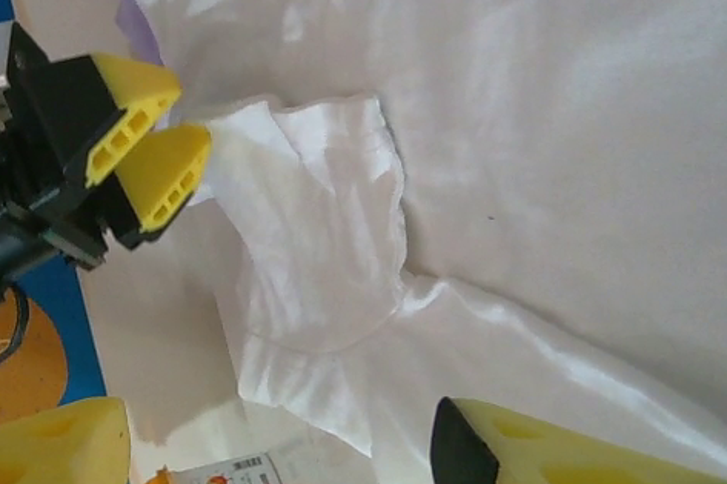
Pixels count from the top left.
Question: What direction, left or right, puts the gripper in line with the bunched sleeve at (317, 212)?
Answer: From what I can see, right.

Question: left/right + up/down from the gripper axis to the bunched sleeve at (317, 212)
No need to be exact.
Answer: It's 0.02 m right and 0.07 m down in the gripper's frame.

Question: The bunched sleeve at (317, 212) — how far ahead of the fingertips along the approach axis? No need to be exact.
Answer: 0.22 m along the approach axis.

